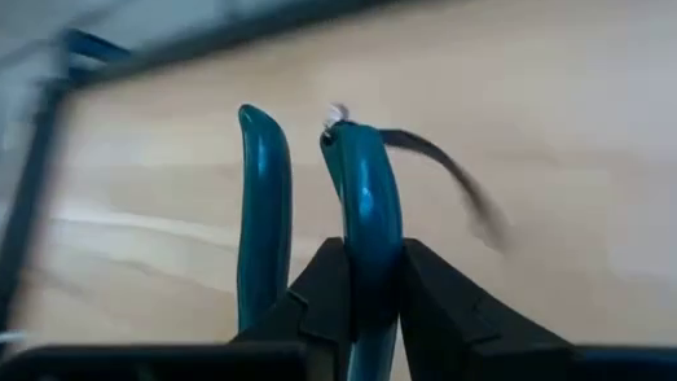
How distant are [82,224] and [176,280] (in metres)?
0.19

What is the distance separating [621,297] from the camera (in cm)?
16.5

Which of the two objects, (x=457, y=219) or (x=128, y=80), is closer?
(x=457, y=219)

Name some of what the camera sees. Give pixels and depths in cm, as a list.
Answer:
- pruners [351,202]: 9.7 cm

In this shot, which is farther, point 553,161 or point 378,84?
point 378,84

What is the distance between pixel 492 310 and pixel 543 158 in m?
0.14

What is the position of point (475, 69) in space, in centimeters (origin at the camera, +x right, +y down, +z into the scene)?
(7.2, -6.4, 22.1)

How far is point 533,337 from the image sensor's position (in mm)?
61

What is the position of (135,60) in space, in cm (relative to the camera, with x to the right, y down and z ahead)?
(-21.3, -13.6, 43.4)

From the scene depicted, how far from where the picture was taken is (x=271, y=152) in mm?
113

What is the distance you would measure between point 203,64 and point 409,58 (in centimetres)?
21.0

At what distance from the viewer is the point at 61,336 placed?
0.42m

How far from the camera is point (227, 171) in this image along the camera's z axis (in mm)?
323

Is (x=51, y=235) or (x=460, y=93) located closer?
(x=460, y=93)

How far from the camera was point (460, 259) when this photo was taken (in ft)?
0.67

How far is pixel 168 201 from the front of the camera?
1.182ft

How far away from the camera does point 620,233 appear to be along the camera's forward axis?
0.556 feet

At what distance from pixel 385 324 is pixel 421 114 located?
6.27 inches
